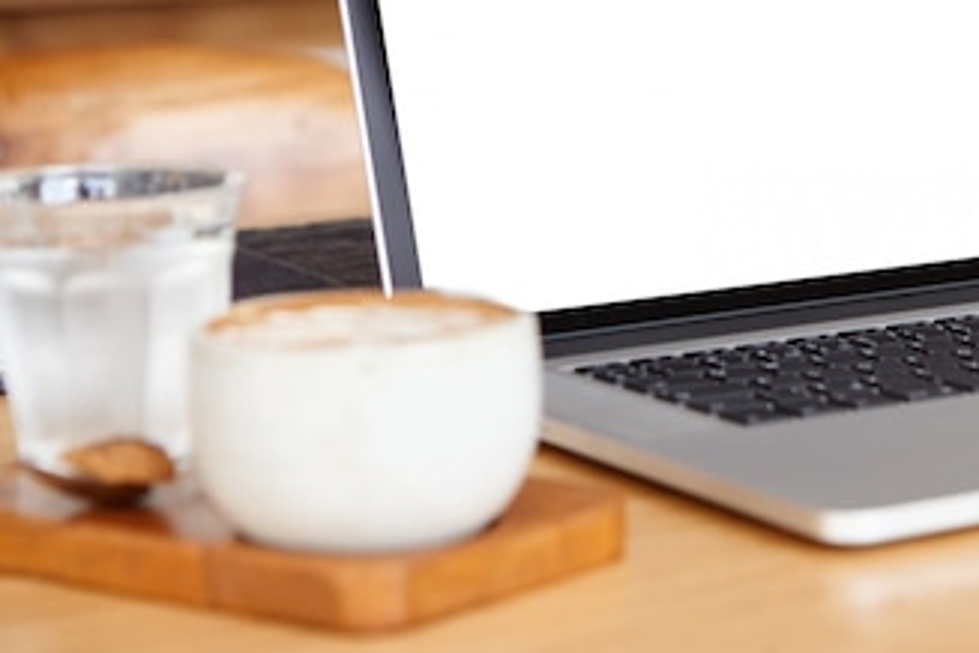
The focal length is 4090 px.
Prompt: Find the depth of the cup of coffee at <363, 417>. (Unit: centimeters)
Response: Close to 106.9 centimeters.

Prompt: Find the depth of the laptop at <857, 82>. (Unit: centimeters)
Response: Close to 139.9 centimeters.

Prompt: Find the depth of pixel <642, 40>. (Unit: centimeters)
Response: Close to 135.2 centimeters.

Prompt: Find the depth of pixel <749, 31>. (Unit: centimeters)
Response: Close to 137.8 centimeters.

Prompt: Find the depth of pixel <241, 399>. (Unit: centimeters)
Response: Close to 107.7 centimeters.

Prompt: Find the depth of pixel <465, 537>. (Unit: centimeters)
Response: Close to 108.9 centimeters.

